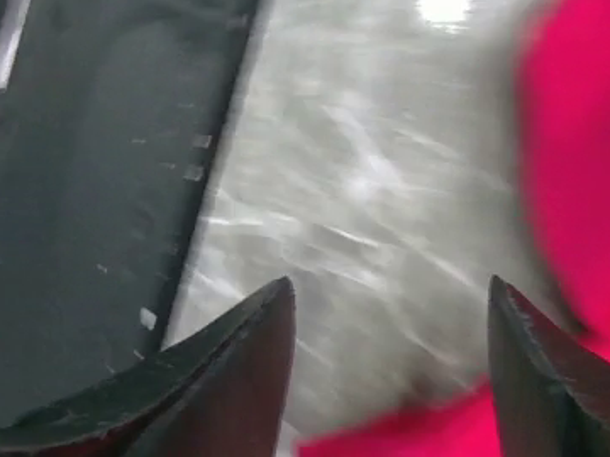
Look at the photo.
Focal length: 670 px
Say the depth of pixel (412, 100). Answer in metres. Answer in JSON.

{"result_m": 0.232}

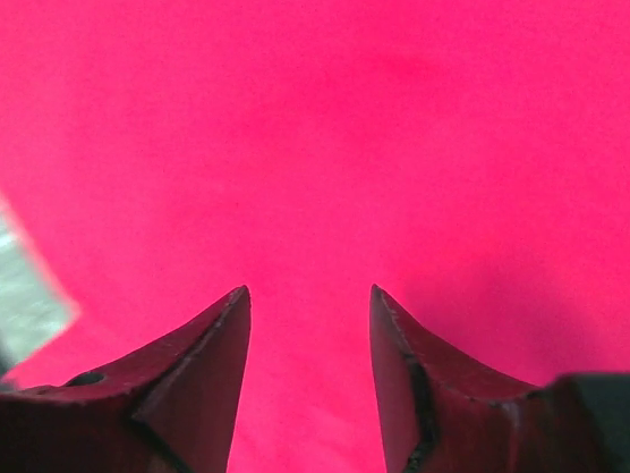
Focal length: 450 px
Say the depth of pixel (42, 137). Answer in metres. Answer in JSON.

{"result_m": 0.259}

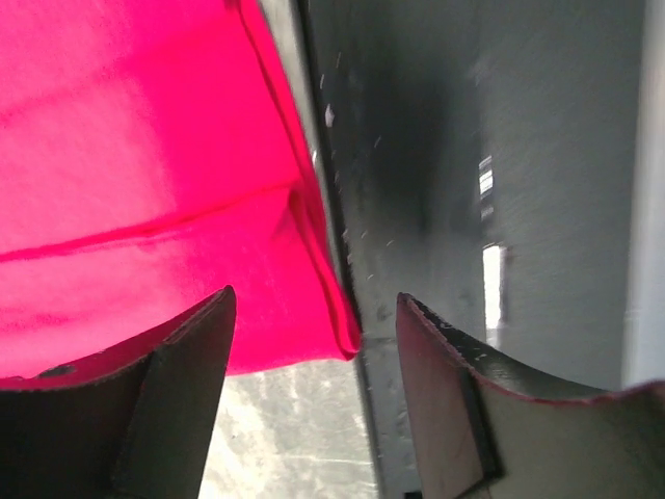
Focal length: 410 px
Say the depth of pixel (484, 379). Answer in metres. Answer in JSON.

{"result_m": 0.072}

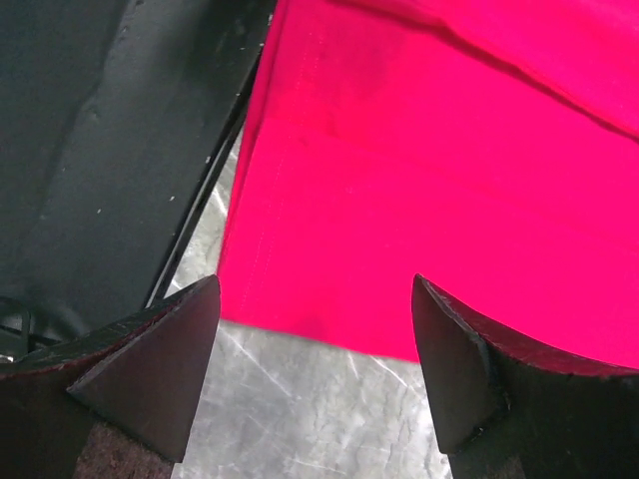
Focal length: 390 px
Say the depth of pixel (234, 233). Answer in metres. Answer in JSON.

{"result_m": 0.209}

